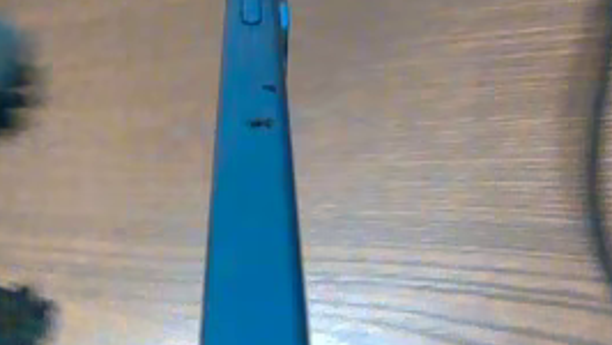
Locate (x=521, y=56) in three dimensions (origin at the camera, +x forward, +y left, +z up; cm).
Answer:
(24.0, -6.8, 3.7)

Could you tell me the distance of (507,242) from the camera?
0.25 meters

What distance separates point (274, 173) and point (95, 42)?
1.001ft

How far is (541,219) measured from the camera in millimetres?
241

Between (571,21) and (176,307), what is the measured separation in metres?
0.22

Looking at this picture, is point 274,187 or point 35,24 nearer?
point 274,187

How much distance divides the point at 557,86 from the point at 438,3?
0.166ft

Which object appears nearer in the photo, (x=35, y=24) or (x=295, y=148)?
(x=295, y=148)

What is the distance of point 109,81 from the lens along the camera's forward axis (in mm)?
370

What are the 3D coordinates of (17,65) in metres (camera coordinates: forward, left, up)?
(0.074, 0.030, 0.011)

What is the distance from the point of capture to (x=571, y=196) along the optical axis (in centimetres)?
23.4

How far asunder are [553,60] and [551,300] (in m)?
0.07

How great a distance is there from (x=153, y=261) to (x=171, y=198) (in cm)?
3.4

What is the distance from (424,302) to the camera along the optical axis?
0.27 metres

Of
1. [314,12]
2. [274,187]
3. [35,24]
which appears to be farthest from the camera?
[35,24]

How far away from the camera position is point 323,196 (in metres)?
0.29

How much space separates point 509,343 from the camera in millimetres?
251

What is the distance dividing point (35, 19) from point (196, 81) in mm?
136

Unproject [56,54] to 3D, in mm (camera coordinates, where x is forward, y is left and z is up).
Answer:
(397, 136, 65)

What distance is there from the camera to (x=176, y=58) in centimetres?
34.0

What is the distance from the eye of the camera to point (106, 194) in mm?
376

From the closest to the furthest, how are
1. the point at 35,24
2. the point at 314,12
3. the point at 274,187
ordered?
the point at 274,187 < the point at 314,12 < the point at 35,24

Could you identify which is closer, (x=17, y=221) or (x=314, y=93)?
(x=314, y=93)
